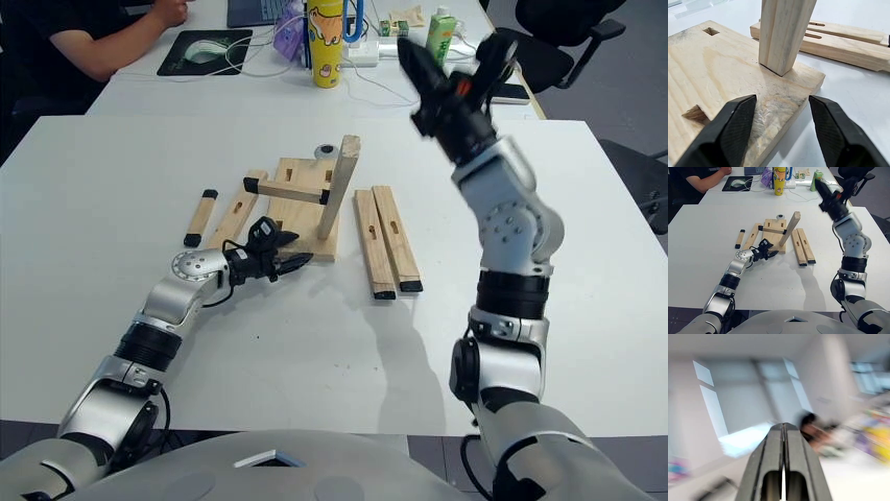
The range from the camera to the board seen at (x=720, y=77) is 12.0 cm.
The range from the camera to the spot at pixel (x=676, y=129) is 8.7 cm.
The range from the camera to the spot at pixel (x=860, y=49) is 15.1 cm.
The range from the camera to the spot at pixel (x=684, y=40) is 16.6 cm.
